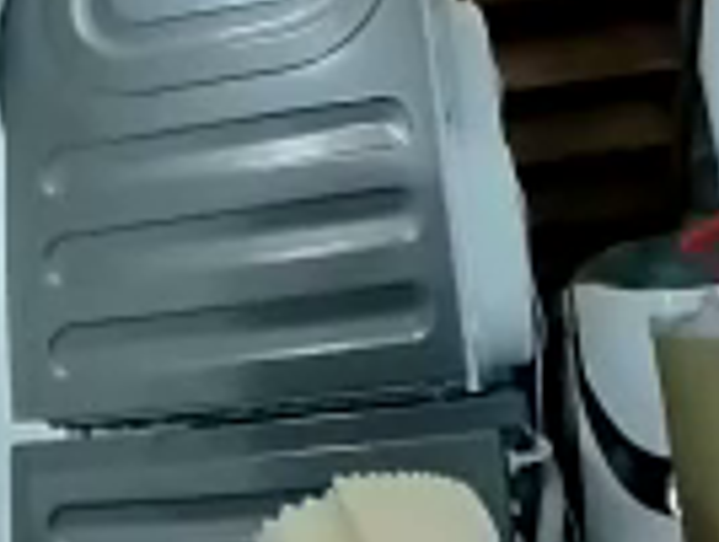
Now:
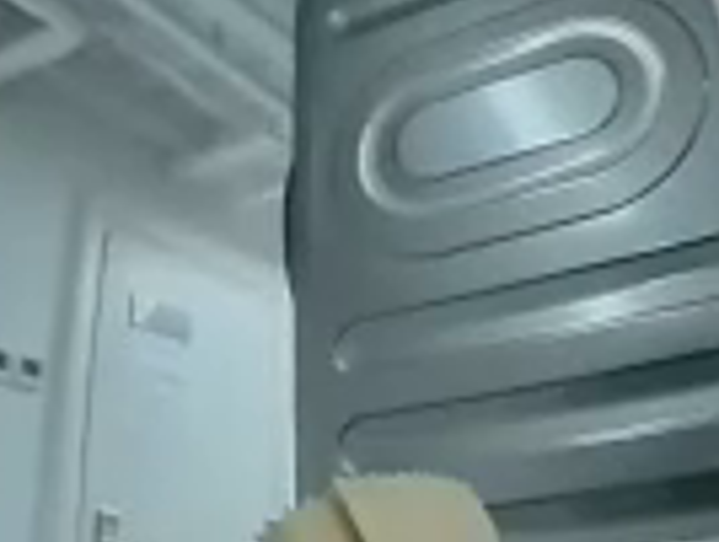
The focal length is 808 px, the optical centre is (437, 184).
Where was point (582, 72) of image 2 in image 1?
out of view
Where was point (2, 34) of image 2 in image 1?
out of view
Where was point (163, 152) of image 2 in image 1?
out of view
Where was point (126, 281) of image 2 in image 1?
out of view
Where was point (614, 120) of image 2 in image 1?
out of view
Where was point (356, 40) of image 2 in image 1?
out of view
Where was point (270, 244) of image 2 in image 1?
out of view
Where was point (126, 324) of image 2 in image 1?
out of view
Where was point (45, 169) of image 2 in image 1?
out of view
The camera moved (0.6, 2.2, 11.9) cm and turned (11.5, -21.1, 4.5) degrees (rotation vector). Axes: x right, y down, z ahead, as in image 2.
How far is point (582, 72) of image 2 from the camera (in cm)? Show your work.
Same point in image 1: out of view, so can't triangulate
Depth by eye ~ 75.1 cm
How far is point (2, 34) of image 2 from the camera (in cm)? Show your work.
Same point in image 1: out of view, so can't triangulate
Depth by eye ~ 195.3 cm
